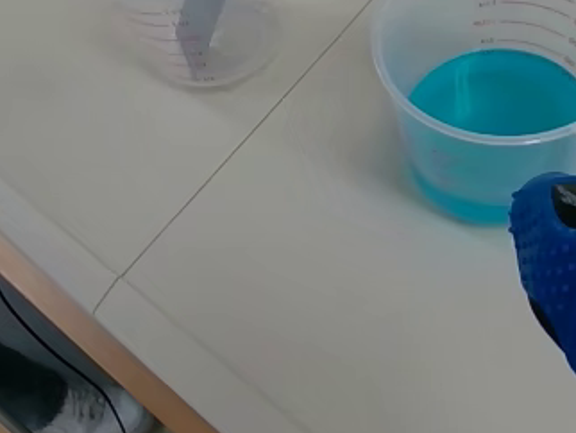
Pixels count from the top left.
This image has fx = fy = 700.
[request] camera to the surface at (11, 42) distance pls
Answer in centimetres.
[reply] 42.2 cm
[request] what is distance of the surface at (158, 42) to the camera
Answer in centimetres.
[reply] 33.2 cm
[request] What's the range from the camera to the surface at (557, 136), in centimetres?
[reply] 22.8 cm
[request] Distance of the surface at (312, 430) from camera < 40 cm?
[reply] Yep
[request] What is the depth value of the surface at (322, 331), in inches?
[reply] 11.8 in
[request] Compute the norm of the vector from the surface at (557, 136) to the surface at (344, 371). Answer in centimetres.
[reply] 12.6 cm
